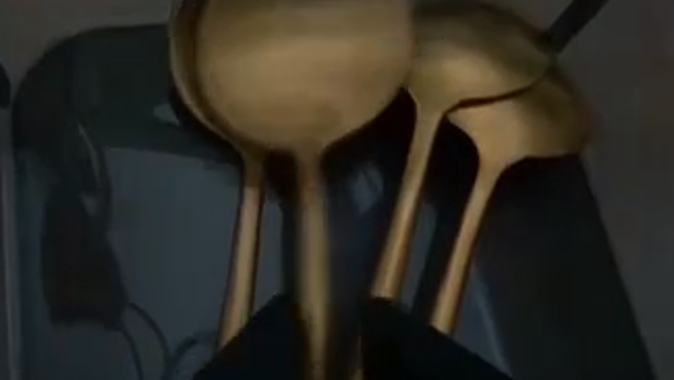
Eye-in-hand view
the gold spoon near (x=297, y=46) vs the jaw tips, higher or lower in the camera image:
Higher.
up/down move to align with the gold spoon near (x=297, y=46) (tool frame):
1.7 in up.
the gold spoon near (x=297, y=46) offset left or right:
0.3 in left.
